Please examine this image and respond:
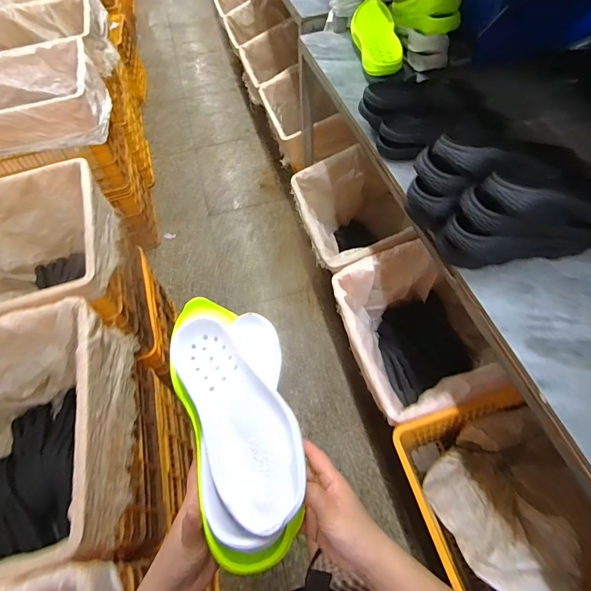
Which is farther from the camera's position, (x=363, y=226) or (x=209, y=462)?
(x=363, y=226)

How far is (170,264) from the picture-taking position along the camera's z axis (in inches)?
73.57

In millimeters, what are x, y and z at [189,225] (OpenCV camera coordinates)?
(-590, -388, 2020)

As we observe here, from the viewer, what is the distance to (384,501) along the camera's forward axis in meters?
1.305

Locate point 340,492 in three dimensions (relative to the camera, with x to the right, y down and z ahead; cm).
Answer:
(4.8, 20.9, 40.6)

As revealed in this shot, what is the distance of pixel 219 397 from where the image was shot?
1.273 ft

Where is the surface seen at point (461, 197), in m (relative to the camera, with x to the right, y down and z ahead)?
(0.245, -0.146, 0.552)

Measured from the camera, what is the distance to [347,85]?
3.084ft

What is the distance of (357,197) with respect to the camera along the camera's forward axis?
1.525 metres

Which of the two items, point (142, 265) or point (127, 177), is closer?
point (142, 265)

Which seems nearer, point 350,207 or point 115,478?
point 115,478

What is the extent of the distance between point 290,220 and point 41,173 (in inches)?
47.22

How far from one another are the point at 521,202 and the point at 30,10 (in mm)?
2339

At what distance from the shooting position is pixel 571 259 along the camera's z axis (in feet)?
2.072

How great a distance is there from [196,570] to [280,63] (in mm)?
2538

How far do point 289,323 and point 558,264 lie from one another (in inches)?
45.35

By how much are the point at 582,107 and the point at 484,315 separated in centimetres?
66.5

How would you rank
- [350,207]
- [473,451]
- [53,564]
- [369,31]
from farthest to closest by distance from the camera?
[350,207]
[473,451]
[369,31]
[53,564]

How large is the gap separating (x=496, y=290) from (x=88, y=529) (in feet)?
2.465

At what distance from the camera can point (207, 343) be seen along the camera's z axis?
437mm

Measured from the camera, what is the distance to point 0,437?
1.033 metres

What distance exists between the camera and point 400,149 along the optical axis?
73.0cm

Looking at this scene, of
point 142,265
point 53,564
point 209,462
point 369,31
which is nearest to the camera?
point 209,462
